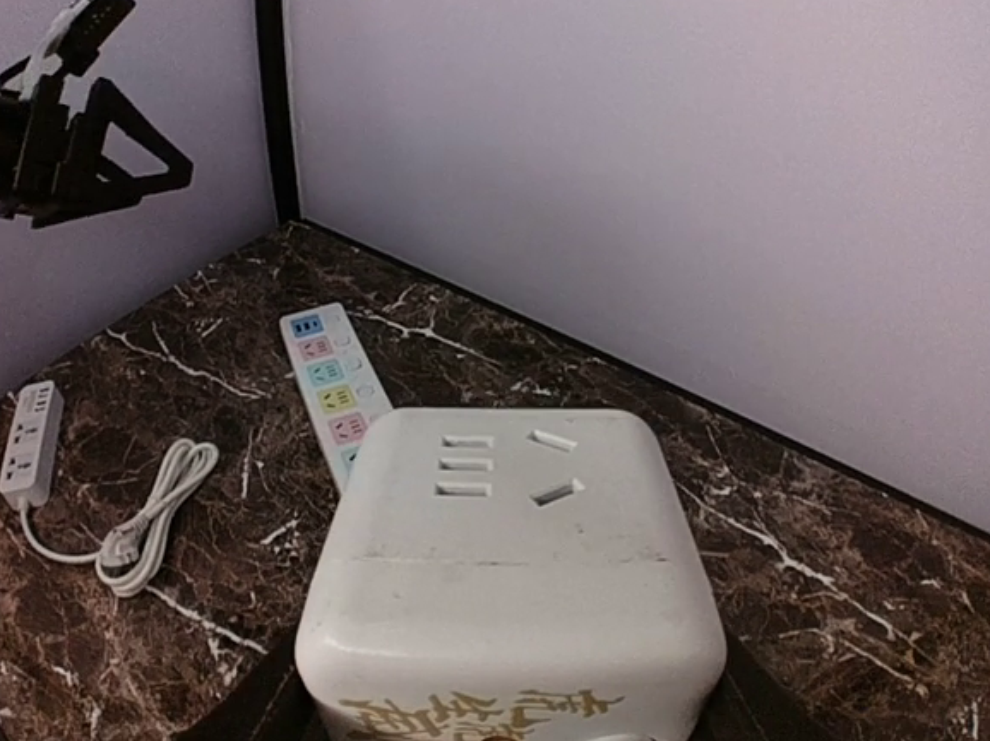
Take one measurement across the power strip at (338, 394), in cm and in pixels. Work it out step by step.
Physical span ≈ 7.9 cm
Edges: (307, 406), (380, 380)
Span in pixels = √((380 - 307)² + (406 - 380)²) = 77 px
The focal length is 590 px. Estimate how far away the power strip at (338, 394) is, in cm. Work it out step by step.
Depth = focal length × physical span / span in pixels = 590 × 7.9 / 77 = 60.5 cm
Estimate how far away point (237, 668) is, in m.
0.37
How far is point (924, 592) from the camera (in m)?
0.45
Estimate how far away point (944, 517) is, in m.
0.52
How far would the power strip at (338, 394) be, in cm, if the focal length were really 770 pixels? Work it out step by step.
Depth = focal length × physical span / span in pixels = 770 × 7.9 / 77 = 79.0 cm
